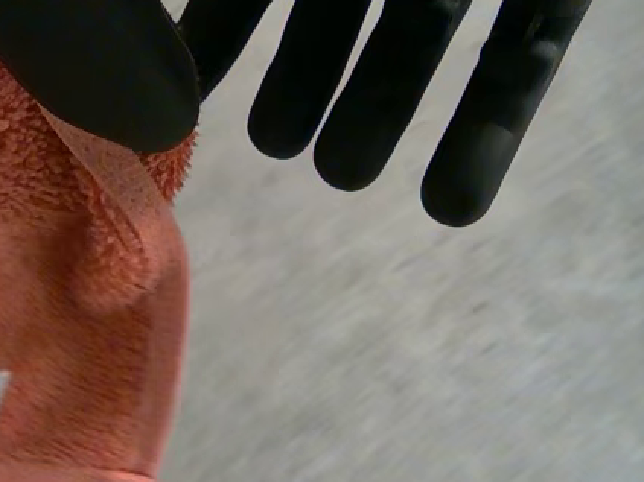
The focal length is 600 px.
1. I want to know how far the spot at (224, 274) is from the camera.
~0.575 m
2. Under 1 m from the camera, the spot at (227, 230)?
yes
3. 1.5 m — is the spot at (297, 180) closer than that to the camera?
yes
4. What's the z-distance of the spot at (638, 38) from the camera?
~0.841 m
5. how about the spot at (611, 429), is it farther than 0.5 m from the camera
yes
